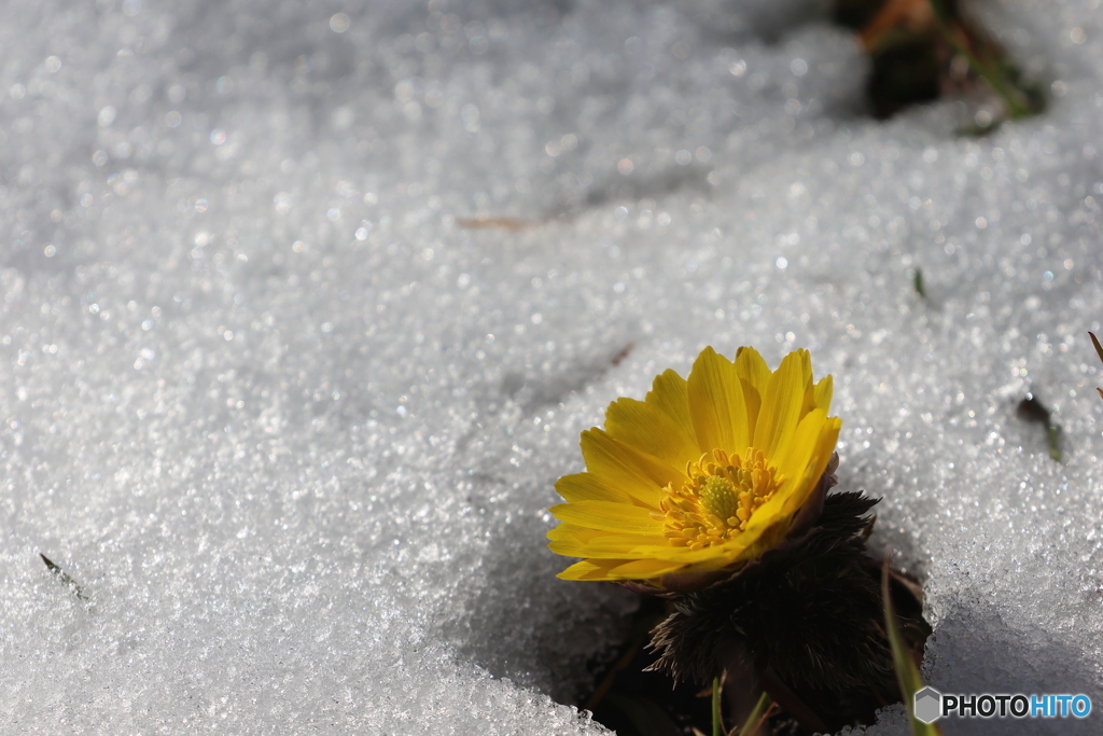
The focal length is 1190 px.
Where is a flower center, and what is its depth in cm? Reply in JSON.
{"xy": [717, 498], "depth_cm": 13.1}
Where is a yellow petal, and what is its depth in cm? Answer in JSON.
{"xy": [782, 403], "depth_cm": 13.3}
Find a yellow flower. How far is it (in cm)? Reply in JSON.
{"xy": [696, 471], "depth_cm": 13.8}
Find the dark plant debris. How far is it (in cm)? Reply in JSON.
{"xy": [1043, 418], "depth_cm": 15.6}
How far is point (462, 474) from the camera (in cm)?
15.9
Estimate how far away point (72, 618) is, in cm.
14.7
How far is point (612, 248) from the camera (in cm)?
19.3
